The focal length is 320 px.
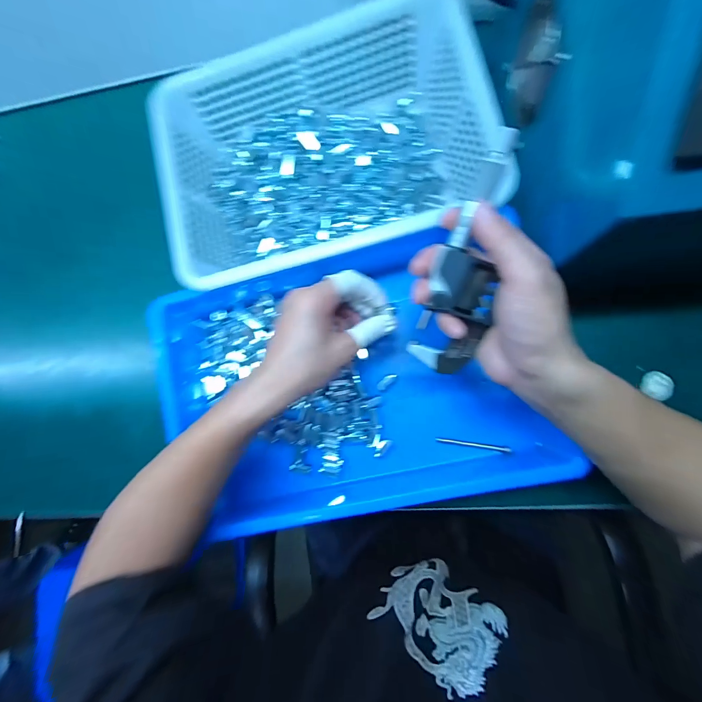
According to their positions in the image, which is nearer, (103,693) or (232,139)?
(103,693)

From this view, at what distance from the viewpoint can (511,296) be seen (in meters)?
0.20

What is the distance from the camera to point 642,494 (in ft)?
0.80

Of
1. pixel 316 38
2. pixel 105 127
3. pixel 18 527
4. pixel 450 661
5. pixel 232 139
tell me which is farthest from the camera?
pixel 18 527

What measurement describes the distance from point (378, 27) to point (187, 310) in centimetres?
35.0

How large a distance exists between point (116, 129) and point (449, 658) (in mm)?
907

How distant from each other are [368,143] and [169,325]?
0.974 feet

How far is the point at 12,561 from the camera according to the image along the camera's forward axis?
0.92 meters

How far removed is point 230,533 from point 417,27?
1.744 feet

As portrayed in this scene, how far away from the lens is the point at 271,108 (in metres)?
0.36

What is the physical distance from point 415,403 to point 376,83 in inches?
14.30

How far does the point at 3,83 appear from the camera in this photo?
0.62 m

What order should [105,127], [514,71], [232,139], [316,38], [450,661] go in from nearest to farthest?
1. [450,661]
2. [514,71]
3. [316,38]
4. [232,139]
5. [105,127]

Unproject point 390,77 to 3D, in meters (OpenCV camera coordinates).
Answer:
(0.045, -0.308, 0.359)

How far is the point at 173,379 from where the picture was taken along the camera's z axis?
0.33 metres

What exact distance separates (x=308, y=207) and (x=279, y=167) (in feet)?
0.20

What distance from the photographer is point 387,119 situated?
37.9cm

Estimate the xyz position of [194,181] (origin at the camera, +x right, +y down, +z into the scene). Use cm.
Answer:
(-17.2, -18.6, 34.9)

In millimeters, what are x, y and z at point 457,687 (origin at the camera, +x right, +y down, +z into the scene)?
(73, 232, 220)

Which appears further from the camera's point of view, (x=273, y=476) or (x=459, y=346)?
(x=273, y=476)

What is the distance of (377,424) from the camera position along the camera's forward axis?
0.34m

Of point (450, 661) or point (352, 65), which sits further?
point (352, 65)

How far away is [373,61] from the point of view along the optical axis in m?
0.34
